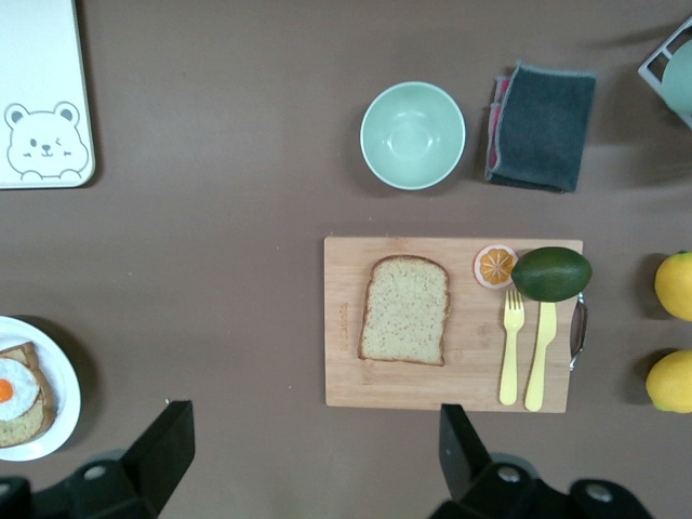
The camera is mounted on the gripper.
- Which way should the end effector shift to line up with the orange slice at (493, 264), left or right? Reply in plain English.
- Measured against the claw, the orange slice at (493, 264) lies right.
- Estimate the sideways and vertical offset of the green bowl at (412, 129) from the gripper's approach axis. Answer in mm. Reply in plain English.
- The sideways and vertical offset from the gripper's axis to the green bowl at (412, 129) is 93 mm right and 181 mm up.
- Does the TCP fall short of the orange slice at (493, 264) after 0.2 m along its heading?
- yes
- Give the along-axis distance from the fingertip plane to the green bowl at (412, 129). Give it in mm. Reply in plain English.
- Along the tool axis, the green bowl at (412, 129) sits beyond the tool tip by 377 mm.
